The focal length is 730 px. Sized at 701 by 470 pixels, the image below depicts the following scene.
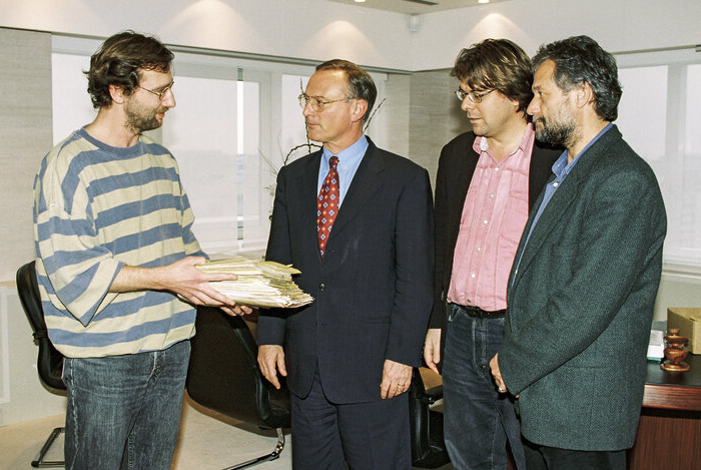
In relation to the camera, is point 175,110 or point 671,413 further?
point 175,110

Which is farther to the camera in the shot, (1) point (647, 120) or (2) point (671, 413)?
(1) point (647, 120)

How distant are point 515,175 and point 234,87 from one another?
12.5ft

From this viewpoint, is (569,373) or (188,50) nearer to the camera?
(569,373)

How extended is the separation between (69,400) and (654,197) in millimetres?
1717

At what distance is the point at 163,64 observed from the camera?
7.51 ft

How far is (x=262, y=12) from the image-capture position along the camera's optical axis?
5.48m

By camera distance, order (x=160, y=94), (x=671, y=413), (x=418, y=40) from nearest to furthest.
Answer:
(x=160, y=94)
(x=671, y=413)
(x=418, y=40)

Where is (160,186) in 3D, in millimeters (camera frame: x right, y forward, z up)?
(-608, 2331, 154)

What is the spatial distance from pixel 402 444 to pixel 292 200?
912 millimetres

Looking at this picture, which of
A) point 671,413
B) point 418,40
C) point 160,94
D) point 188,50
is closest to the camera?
point 160,94

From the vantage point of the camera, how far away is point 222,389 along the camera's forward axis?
333cm

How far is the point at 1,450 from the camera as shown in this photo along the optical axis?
4043 mm

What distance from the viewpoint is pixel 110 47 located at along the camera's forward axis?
221 centimetres

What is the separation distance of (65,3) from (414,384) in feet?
10.6

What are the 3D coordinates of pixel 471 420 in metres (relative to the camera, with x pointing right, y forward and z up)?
(0.41, 2.49, -0.63)

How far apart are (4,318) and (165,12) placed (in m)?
2.24

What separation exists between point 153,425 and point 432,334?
992mm

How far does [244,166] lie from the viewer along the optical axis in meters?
5.92

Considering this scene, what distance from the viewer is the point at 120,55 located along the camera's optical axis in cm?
219

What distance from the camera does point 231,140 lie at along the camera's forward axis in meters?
5.81

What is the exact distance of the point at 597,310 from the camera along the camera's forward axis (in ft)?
5.98

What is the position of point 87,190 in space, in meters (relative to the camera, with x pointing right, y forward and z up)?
(-0.76, 2.10, 0.13)
